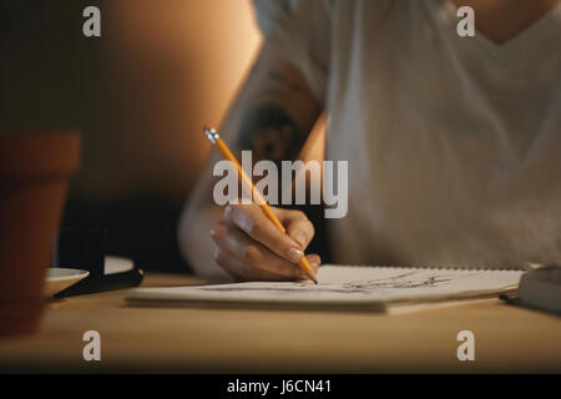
[request] please estimate depth for the notebook near (x=343, y=292)
Give it in mm.
[reply] 755 mm
[request] Depth to the pencil near (x=254, y=192), please. Give it in mm.
[reply] 898 mm
[request] Could you estimate how far the point at (x=475, y=191) is from the camera, in mm?
[reply] 1143 mm
[request] Guess how far the point at (x=1, y=321) is from the lens. Give it in mm.
[reply] 654 mm
[request] Of the two, the point at (x=501, y=74) and the point at (x=283, y=301), which is closest to the camera?
[reply] the point at (x=283, y=301)
